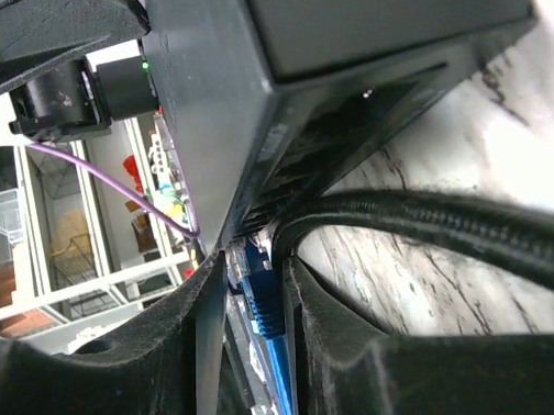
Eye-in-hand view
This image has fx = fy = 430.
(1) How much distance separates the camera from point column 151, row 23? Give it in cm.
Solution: 12.7cm.
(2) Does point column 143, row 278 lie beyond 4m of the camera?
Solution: No.
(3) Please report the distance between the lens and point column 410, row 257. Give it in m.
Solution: 0.071m.
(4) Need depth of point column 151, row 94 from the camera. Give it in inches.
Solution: 18.1in.
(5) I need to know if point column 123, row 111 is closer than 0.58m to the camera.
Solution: Yes.
